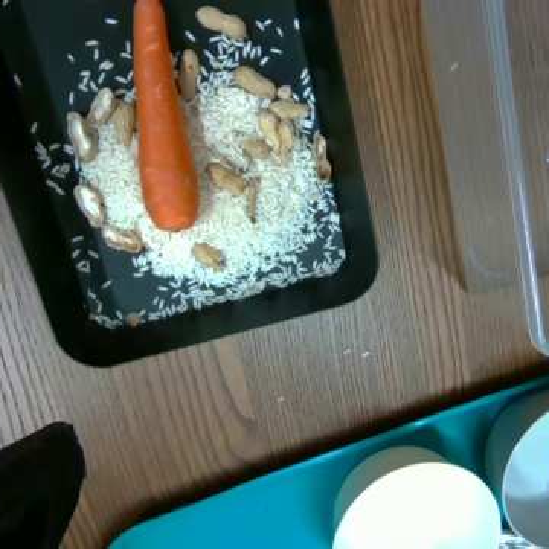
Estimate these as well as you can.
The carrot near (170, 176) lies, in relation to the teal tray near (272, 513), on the left side of it in the image.
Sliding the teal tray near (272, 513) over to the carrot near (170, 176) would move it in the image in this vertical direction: up.
